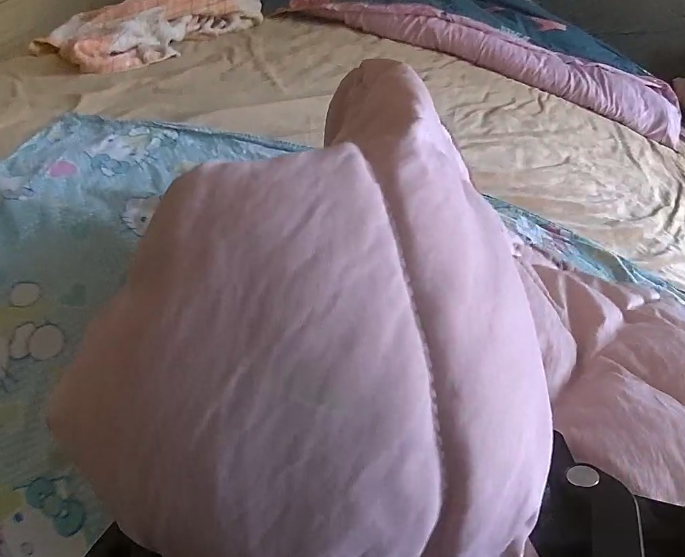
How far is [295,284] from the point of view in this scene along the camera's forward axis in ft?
0.207

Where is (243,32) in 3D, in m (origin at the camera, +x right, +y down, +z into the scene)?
(-0.246, -0.545, 0.832)

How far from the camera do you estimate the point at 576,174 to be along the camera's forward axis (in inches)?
23.04

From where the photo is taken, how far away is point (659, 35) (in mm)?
1210

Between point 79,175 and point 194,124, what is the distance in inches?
6.24

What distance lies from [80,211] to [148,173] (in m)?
0.086

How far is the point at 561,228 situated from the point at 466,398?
453 millimetres

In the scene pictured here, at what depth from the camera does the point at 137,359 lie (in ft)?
0.205

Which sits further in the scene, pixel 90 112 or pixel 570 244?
pixel 90 112

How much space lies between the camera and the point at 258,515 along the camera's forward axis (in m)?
0.053

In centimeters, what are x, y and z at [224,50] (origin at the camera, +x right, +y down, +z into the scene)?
(-24.7, -43.6, 72.8)

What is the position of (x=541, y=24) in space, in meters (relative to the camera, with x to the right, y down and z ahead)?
(0.504, -0.705, 0.925)

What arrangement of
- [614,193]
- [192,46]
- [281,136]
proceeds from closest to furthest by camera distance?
1. [281,136]
2. [614,193]
3. [192,46]

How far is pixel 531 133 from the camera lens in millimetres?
659

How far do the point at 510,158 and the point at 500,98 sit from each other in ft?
0.955

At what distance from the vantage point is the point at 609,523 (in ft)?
0.180

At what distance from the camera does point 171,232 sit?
0.230 ft

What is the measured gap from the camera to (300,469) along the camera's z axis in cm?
5.6

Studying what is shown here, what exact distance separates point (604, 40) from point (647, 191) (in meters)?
1.179

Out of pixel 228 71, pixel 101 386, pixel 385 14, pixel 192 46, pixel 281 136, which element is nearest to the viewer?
pixel 101 386

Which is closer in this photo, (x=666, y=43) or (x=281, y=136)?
(x=281, y=136)

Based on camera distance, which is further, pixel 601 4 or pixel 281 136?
pixel 601 4

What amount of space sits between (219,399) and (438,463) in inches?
1.31
